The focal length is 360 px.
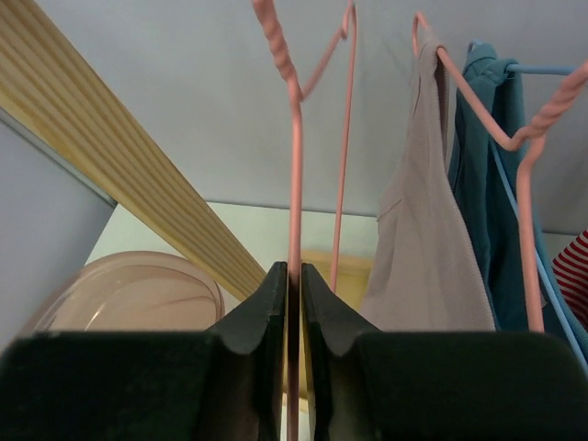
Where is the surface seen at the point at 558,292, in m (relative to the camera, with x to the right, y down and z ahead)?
(0.147, 0.038, 0.200)

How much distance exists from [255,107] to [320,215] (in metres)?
0.28

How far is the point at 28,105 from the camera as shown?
0.17 meters

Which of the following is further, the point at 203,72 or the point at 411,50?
the point at 203,72

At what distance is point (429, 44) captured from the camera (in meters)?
0.23

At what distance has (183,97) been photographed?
50.4 centimetres

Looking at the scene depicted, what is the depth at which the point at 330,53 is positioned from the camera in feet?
1.24

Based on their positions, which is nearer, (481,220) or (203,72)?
(481,220)

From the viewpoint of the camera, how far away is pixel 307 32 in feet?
1.20

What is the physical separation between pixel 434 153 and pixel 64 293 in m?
0.66

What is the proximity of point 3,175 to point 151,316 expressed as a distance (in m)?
0.38

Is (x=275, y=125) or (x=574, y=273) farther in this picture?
(x=275, y=125)

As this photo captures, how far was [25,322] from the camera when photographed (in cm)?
72.5

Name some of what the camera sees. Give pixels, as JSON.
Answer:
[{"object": "hanger", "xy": [294, 175]}]

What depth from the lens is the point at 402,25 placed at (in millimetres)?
335

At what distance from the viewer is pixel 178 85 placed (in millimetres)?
485

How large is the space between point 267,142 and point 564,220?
466 millimetres

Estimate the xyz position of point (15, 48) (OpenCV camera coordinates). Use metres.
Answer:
(-0.129, -0.080, 0.162)
